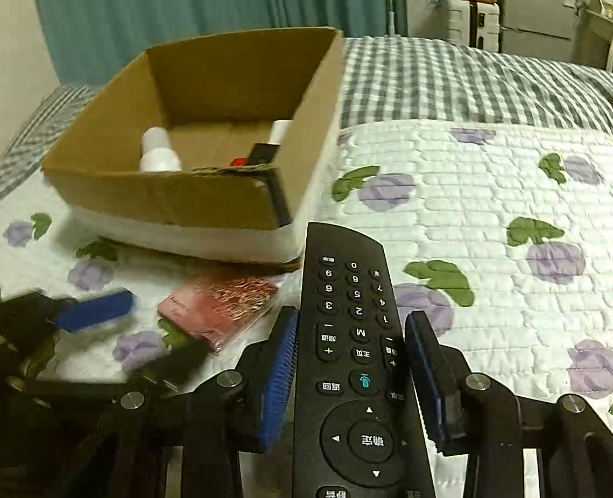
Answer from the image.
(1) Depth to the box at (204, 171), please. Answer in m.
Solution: 0.162 meters
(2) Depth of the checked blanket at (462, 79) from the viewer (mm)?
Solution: 334 millimeters
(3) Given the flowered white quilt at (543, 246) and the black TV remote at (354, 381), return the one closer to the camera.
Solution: The black TV remote
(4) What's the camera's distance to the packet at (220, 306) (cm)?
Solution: 21.7 centimeters
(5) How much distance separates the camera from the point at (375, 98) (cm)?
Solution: 33.1 centimeters
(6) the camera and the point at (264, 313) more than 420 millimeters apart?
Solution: No
